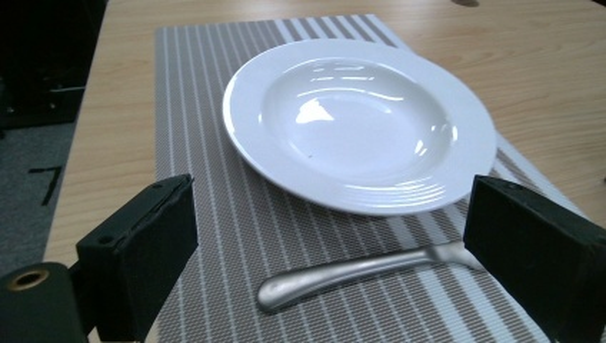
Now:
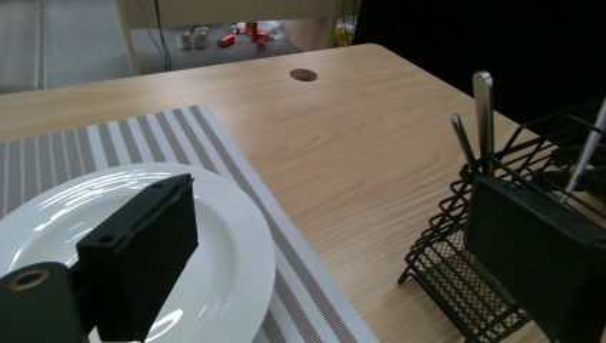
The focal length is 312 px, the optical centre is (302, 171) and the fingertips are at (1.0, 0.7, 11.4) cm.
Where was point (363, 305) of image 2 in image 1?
[568, 189]
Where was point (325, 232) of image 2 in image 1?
[513, 128]
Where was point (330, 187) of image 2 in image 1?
[513, 95]
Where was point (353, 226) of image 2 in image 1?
[544, 128]
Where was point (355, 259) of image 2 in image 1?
[550, 154]
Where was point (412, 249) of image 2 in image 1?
out of view
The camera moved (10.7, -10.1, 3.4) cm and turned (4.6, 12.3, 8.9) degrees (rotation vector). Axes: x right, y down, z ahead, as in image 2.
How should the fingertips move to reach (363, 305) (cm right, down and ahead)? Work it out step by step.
Match in image 1: (568, 189)
Lens distortion: small
Without the rotation = (568, 189) rotated by (-4.6, -12.3, -8.9) degrees = (471, 179)
Shift in y = 179 - 305 = -126 px
Pixels from centre = 179 - 171 = 8 px
Depth = (focal length * move down - pixels from centre * move ahead) / shift = (312 * (-10.1) - 8 * 3.4) / (-126) = (-3151.2 - 27.2) / (-126) = -3178.4 / (-126) = 25.2 cm
Right of the camera = (x - centre x) * depth / focal length = (363 - 302) * 25.2 / 312 = 4.9 cm
Down from the camera = (y - centre y) * depth / focal length = (305 - 171) * 25.2 / 312 = 10.8 cm
Offset = (right, down, depth) - fingertips = (4.9, 10.8, 25.2) - (1.0, 0.7, 11.4) = (3.9, 10.1, 13.8) cm
Would closing now pinch that exact spot? no
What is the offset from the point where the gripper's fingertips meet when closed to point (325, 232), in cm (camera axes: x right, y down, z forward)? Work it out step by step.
Match in image 1: (513, 128)
Lens distortion: small
Without the rotation = (513, 128) rotated by (-4.6, -12.3, -8.9) degrees = (419, 133)
Shift in y = 133 - 232 = -99 px
Pixels from centre = 133 - 171 = -38 px
Depth = (focal length * move down - pixels from centre * move ahead) / shift = (312 * (-10.1) - (-38) * 3.4) / (-99) = (-3151.2 - (-129.2)) / (-99) = -3022 / (-99) = 30.5 cm
Right of the camera = (x - centre x) * depth / focal length = (325 - 302) * 30.5 / 312 = 2.2 cm
Down from the camera = (y - centre y) * depth / focal length = (232 - 171) * 30.5 / 312 = 6.0 cm
Offset = (right, down, depth) - fingertips = (2.2, 6.0, 30.5) - (1.0, 0.7, 11.4) = (1.2, 5.3, 19.1) cm
Would closing now pinch that exact spot? no
